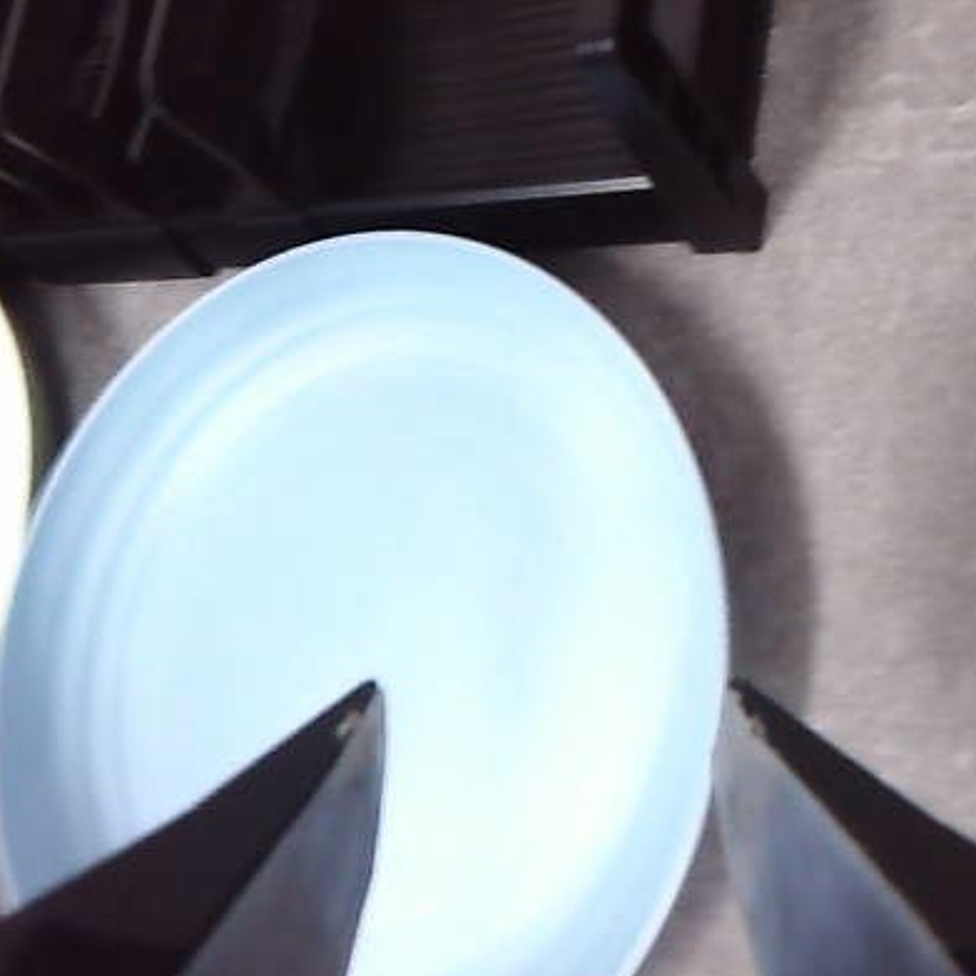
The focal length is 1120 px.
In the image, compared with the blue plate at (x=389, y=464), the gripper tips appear lower.
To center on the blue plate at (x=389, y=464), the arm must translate left.
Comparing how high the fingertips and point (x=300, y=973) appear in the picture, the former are higher.
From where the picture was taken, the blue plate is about 29cm away.
